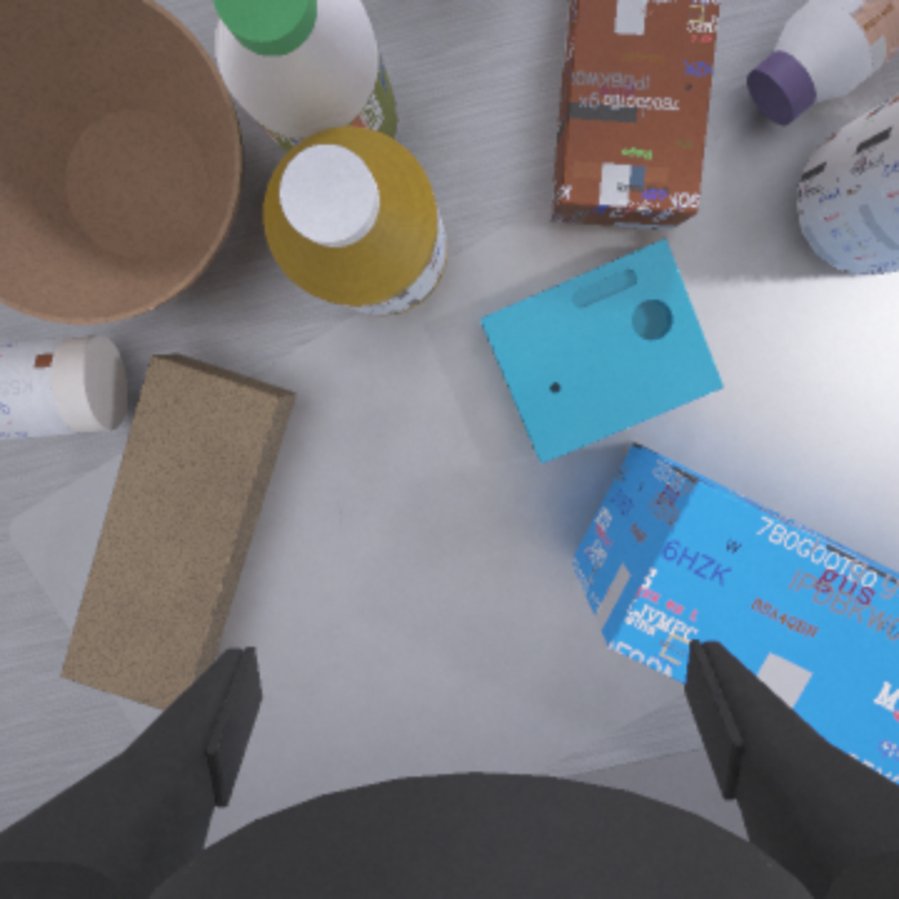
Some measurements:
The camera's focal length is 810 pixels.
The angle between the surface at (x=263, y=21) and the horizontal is 0°.
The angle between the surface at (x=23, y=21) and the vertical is 19°.
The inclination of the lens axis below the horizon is 83°.
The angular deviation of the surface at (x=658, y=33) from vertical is 90°.
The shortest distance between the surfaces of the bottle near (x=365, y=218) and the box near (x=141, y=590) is 0.05 m.
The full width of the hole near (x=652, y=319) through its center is 0.02 m.
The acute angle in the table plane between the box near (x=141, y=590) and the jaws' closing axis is 70°.
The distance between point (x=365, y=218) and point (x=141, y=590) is 0.23 m.
